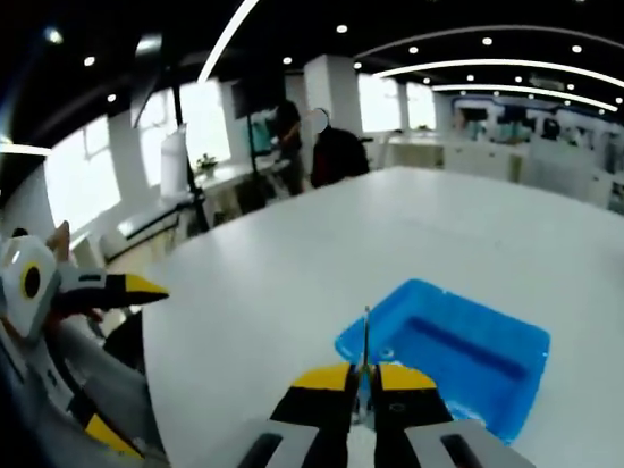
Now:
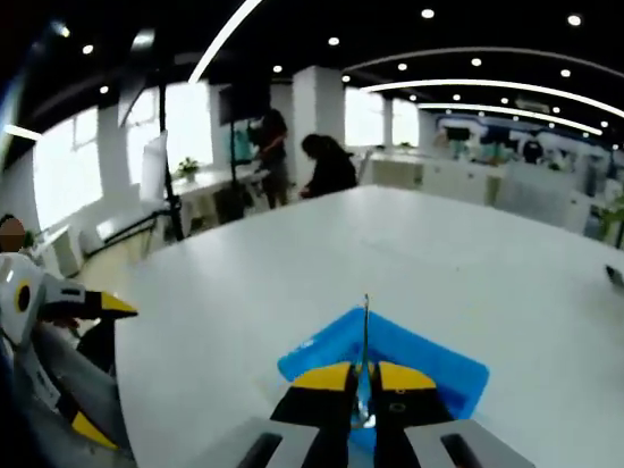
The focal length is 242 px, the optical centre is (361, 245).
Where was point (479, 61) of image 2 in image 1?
[490, 40]
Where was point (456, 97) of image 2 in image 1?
[470, 77]
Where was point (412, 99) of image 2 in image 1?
[426, 82]
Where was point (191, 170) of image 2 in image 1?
[209, 167]
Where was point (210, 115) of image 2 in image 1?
[223, 111]
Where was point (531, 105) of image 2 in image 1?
[545, 82]
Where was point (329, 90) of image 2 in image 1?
[342, 78]
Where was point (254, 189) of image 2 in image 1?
[276, 179]
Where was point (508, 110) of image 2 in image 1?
[523, 89]
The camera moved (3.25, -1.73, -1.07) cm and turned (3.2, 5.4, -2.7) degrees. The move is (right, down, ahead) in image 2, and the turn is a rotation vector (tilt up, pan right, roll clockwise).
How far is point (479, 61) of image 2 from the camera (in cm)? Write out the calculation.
Same point in image 1: (490, 40)
Lens distortion: too large to triangulate
Depth ~ 267.9 cm
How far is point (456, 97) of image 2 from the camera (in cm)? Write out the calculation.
Same point in image 1: (470, 77)
Lens distortion: too large to triangulate
Depth ~ 458.4 cm
